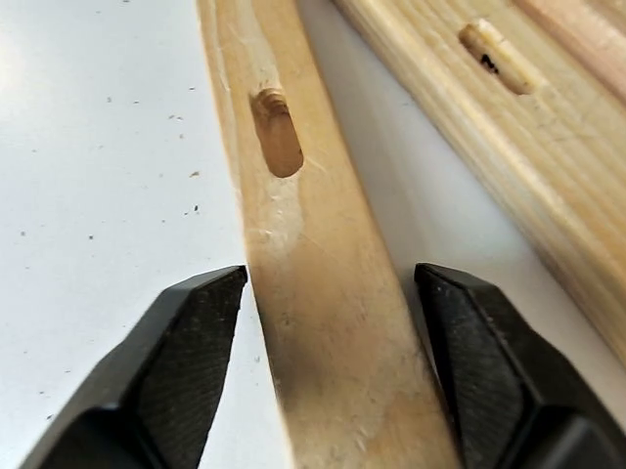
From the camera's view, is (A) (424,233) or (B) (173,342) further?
(A) (424,233)

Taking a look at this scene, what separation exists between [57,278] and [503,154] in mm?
161

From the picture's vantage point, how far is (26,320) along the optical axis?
0.340 ft

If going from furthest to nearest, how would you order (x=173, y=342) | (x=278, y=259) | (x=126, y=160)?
1. (x=126, y=160)
2. (x=278, y=259)
3. (x=173, y=342)

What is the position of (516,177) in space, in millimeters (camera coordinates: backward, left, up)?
(-93, -61, 24)

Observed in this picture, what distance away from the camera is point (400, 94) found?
124 millimetres

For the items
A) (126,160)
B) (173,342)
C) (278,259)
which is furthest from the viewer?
(126,160)

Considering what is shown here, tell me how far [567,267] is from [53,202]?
0.185 metres

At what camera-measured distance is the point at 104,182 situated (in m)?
0.120

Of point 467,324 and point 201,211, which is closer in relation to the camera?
point 467,324

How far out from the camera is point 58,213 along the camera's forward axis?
11.6 centimetres

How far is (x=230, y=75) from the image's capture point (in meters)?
0.108

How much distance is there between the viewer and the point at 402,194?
0.110 meters

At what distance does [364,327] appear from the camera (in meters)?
0.077

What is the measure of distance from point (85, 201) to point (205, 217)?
0.164 feet

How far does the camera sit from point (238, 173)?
101 millimetres

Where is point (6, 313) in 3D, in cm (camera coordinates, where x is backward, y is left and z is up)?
(-10.4, 11.2, -2.1)

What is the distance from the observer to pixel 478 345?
0.064 m

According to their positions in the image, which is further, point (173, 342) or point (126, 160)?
point (126, 160)

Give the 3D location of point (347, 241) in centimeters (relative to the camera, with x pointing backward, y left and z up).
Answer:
(-8.4, -0.8, 0.3)

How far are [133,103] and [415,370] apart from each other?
6.10 inches

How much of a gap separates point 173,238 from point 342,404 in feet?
0.273

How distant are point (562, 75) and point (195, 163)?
13.9cm
